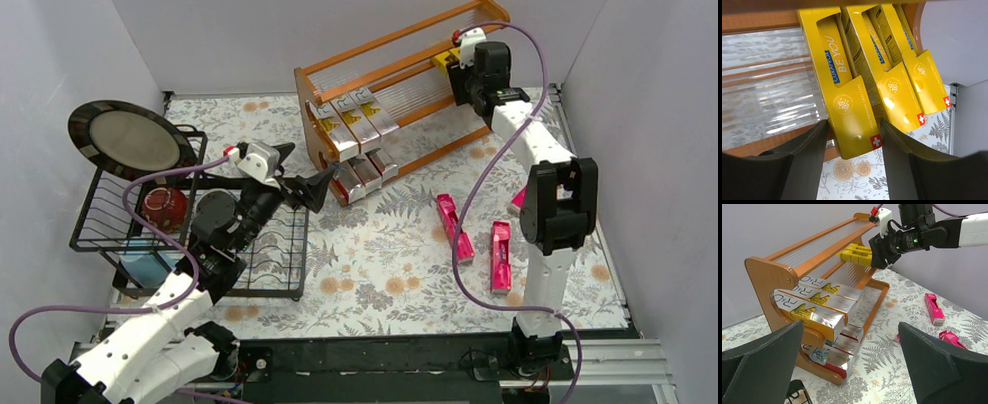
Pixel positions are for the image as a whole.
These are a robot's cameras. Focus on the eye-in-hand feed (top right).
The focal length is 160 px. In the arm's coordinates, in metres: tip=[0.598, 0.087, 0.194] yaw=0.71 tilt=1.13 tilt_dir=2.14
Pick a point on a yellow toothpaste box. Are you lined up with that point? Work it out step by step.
Yellow toothpaste box: pixel (842, 95)
Spot straight below the gripper: (853, 122)
Error right in the image ≈ -0.015 m
Error up in the image ≈ 0.019 m
Image right, in the arm's axes = (cos(yaw), sin(yaw)) = (cos(0.71), sin(0.71)) = (0.758, 0.652)
Image up, in the arm's axes = (-sin(yaw), cos(yaw)) = (-0.652, 0.758)
Move = error right × image right + error up × image up = -0.015 × (0.758, 0.652) + 0.019 × (-0.652, 0.758) = (-0.024, 0.005) m
New position = tip + move = (0.598, 0.087) + (-0.024, 0.005) = (0.574, 0.092) m
Distance to move = √((-0.024)² + 0.005²) = 0.025 m
Lined up (within 0.02 m)? 0.025 ≥ 0.02, so no
